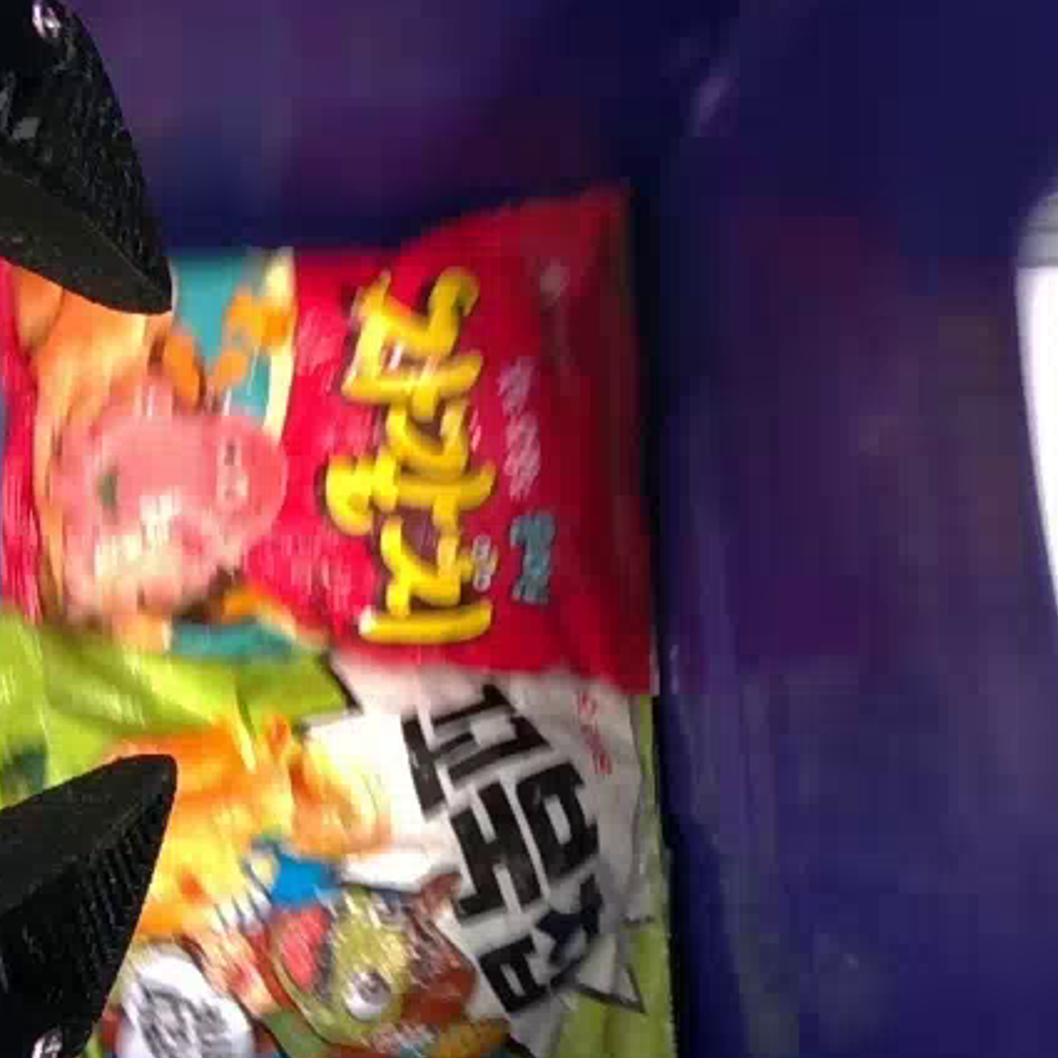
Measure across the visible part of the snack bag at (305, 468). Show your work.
True size ≈ 23.2 cm
Endpoints: (3, 494), (635, 440)
Apparent size = √((635 - 3)² + (494 - 440)²) = 634 px
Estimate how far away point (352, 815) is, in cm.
31.6
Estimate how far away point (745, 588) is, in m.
0.294
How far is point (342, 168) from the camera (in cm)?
33.1
